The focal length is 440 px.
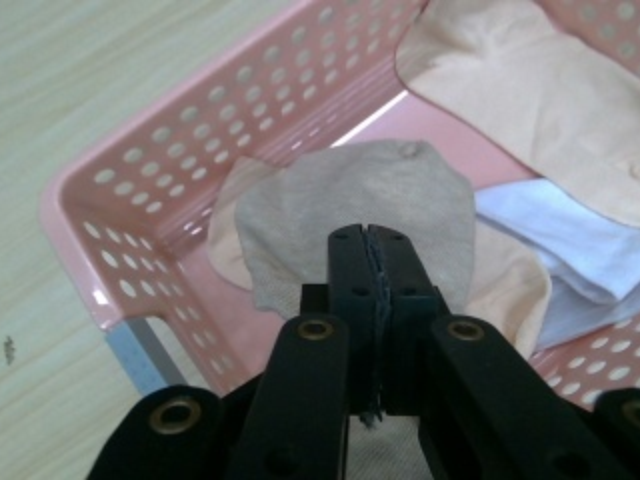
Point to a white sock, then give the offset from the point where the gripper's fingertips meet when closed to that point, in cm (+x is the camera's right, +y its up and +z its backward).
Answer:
(585,249), offset (11.6, 0.3, -9.3)

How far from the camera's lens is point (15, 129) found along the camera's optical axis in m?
0.27

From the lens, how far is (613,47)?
0.777ft

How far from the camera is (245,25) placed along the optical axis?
27.7 centimetres

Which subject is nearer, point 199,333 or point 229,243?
point 199,333

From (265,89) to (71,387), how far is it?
195 mm

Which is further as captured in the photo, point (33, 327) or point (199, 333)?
point (33, 327)

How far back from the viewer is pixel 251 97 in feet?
0.70

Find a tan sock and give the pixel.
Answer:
(355,205)

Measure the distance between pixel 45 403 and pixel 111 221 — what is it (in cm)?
12.2

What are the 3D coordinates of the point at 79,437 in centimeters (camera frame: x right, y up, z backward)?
(-13.3, -10.9, -24.0)

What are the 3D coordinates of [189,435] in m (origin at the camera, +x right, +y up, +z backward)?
(-0.017, -0.025, -0.055)

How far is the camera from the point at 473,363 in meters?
0.07

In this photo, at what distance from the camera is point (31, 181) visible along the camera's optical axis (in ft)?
0.88

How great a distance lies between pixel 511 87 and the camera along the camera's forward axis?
25.1cm

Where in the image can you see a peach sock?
(565, 111)

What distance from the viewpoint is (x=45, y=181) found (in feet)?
0.88

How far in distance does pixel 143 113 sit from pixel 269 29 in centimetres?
6.3
